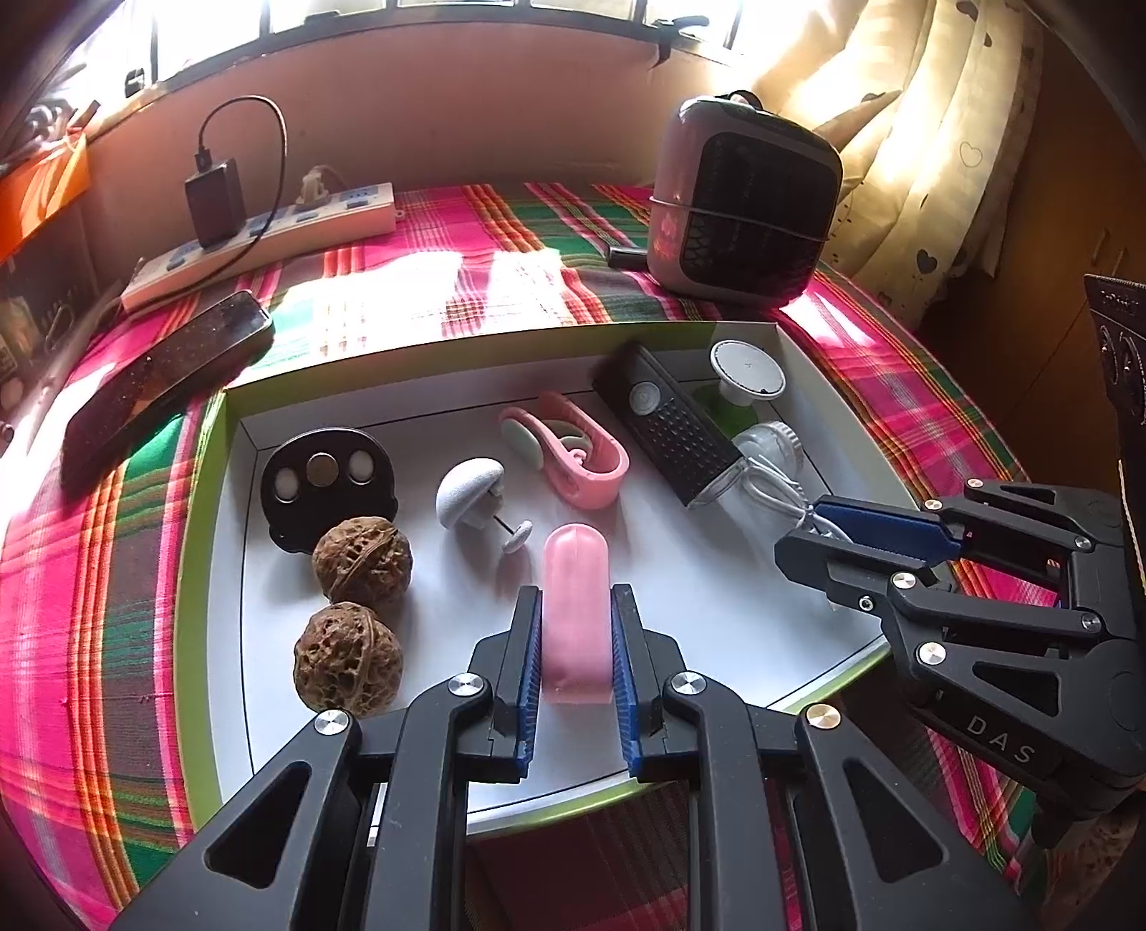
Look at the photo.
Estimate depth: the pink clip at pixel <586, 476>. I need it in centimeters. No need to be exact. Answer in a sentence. From the viewpoint of this photo, the pink clip at pixel <586, 476> is 14 cm away.
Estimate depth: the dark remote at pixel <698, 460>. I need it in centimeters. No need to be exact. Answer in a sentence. From the viewpoint of this photo, the dark remote at pixel <698, 460> is 15 cm away.
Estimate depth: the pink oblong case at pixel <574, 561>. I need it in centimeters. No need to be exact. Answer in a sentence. From the viewpoint of this photo, the pink oblong case at pixel <574, 561> is 11 cm away.
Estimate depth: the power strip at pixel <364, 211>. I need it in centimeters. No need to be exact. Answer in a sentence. From the viewpoint of this photo, the power strip at pixel <364, 211> is 26 cm away.
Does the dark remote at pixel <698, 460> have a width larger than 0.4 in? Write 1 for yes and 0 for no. 1
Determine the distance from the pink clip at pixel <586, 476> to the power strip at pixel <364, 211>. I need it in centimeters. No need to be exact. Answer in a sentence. The actual distance between the pink clip at pixel <586, 476> and the power strip at pixel <364, 211> is close to 28 cm.
